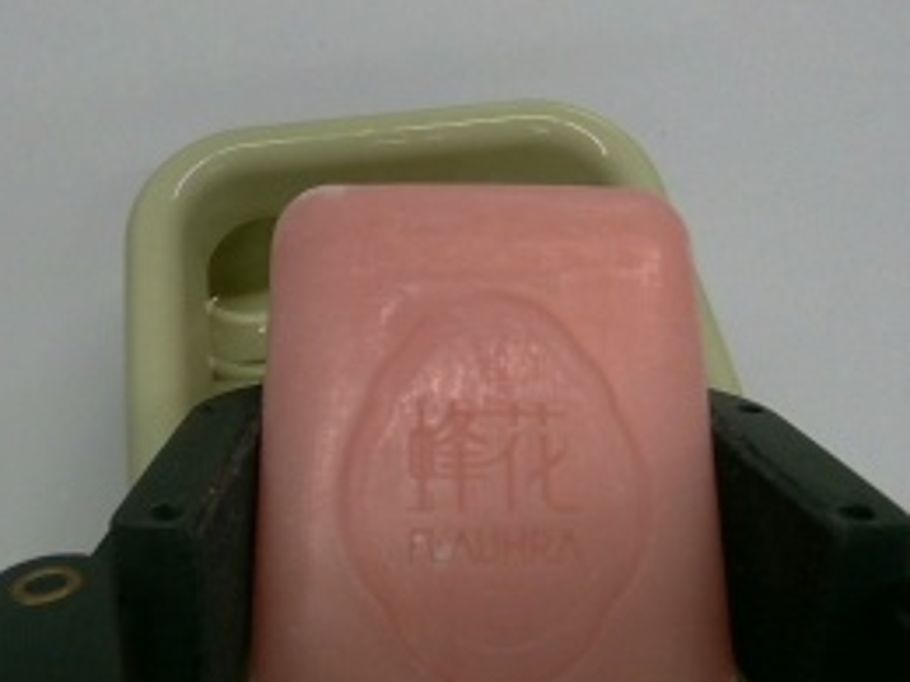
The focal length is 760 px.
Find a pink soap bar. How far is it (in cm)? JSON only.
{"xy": [491, 680], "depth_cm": 7.4}
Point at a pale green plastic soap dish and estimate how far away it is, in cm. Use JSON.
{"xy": [218, 190], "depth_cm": 12.1}
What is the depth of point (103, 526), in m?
0.129
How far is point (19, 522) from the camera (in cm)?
12.9
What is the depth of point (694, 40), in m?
0.177
